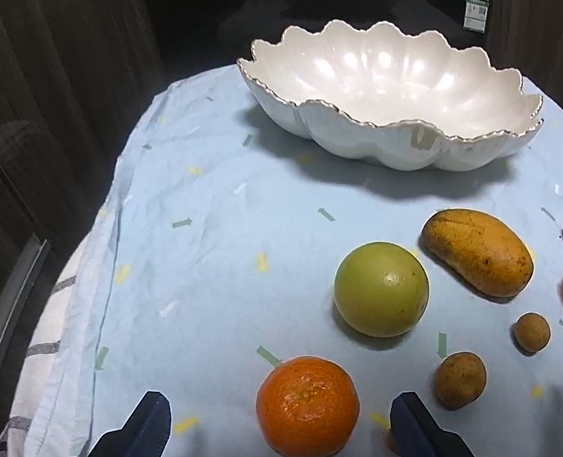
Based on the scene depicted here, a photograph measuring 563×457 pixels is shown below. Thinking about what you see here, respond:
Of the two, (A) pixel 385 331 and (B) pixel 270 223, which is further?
(B) pixel 270 223

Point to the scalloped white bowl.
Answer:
(341, 105)

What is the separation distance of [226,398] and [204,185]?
171 millimetres

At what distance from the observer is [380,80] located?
0.392 meters

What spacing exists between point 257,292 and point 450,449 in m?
0.149

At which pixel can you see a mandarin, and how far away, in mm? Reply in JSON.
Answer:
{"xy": [307, 408], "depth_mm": 126}

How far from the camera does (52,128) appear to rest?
0.376m

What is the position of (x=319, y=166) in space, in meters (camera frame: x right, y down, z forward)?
(0.031, -0.051, 0.289)

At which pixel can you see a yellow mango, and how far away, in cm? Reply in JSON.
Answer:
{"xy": [477, 251], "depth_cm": 18.4}

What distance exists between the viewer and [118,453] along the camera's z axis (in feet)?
0.218

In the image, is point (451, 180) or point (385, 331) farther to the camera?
point (451, 180)

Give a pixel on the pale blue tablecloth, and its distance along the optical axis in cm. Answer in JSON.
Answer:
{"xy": [225, 267], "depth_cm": 22.0}

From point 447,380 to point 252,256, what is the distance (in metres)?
0.136

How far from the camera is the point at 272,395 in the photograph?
13.2 centimetres

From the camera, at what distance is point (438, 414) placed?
146 mm

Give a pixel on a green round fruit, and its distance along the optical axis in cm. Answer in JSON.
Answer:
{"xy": [380, 290], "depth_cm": 15.6}

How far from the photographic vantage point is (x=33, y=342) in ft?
0.632

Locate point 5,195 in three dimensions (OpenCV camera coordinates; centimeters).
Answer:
(-28.9, -5.2, 29.9)

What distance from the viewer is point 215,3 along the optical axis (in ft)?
1.695

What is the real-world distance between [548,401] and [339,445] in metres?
0.126

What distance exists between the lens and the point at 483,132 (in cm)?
30.7

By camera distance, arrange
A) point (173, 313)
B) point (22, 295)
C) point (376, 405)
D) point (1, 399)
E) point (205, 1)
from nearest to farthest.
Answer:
point (376, 405), point (173, 313), point (1, 399), point (22, 295), point (205, 1)
